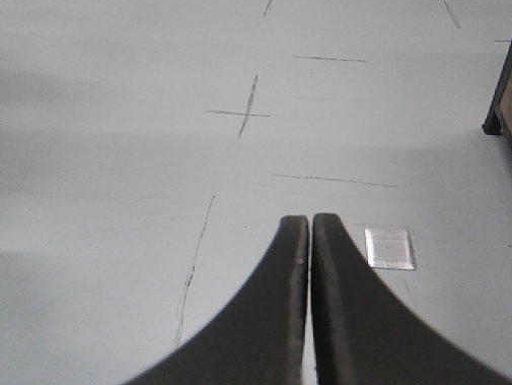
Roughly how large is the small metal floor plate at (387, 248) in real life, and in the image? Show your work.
True size ~ 11.5 cm
Edge pixels: (366, 248), (413, 248)
Size in the image = 413 - 366 = 47 px
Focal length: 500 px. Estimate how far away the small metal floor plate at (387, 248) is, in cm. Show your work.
Depth = focal length * true size / size in the image = 500 * 11.5 / 47 = 122.3 cm
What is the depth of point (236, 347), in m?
0.066
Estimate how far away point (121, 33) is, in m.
2.136
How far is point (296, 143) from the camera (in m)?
1.583
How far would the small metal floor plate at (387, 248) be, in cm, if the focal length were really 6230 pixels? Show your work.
Depth = focal length * true size / size in the image = 6230 * 11.5 / 47 = 1524.4 cm
